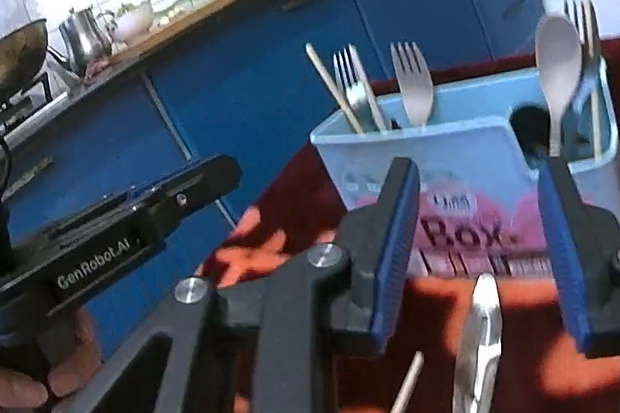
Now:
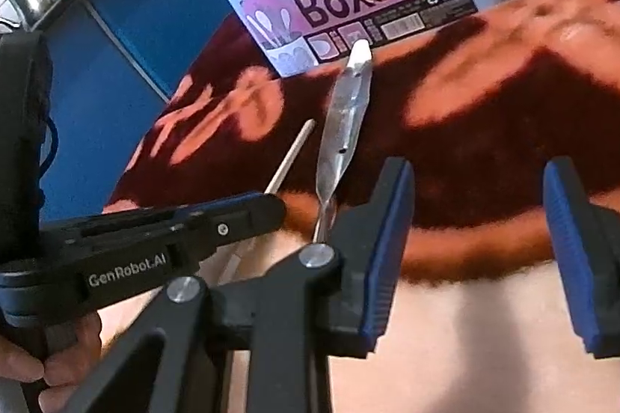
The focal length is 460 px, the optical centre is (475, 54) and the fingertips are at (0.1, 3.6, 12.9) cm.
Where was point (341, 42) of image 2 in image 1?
[460, 265]
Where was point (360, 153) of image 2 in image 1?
[497, 410]
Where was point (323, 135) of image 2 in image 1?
[455, 378]
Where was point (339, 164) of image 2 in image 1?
[472, 412]
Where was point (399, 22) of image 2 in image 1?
[528, 263]
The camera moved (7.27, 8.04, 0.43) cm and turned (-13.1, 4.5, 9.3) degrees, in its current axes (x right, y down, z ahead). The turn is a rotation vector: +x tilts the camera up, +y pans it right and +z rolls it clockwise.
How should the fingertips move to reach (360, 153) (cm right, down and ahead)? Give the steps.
Match in image 1: (497, 410)
Lens distortion: too large to triangulate
Depth ≈ 21.0 cm
Right of the camera ≈ -5.5 cm
Down from the camera ≈ 4.7 cm
Offset = (right, down, depth) − fingertips = (-5.5, 4.7, 21.0) − (0.1, 3.6, 12.9) = (-5.6, 1.1, 8.1) cm
If I closed now, would that point be between the fingertips? no
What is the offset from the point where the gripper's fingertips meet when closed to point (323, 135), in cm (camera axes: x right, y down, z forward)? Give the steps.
Match in image 1: (455, 378)
Lens distortion: too large to triangulate
Depth ≈ 21.8 cm
Right of the camera ≈ -7.6 cm
Down from the camera ≈ 4.1 cm
Offset = (right, down, depth) − fingertips = (-7.6, 4.1, 21.8) − (0.1, 3.6, 12.9) = (-7.7, 0.5, 8.9) cm
If I closed now, would that point be between the fingertips? no
